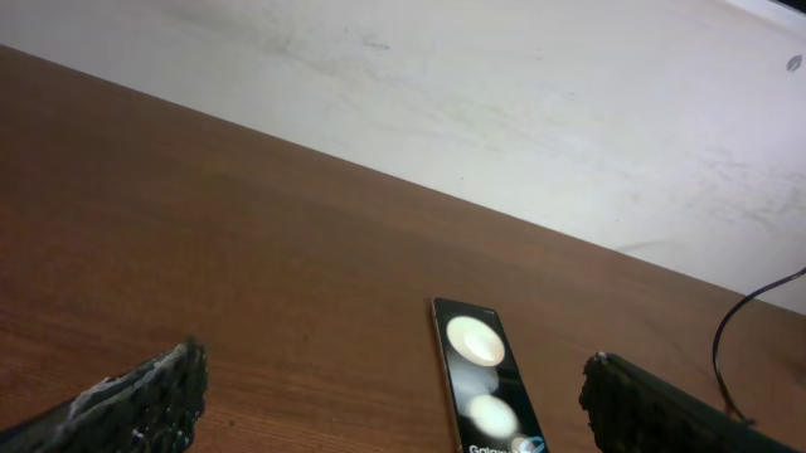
<question>How far is it from the fingertips to the phone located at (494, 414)?
1: 10 inches 2: 3 inches 3: 1 inch 4: 5 inches</question>
<answer>1</answer>
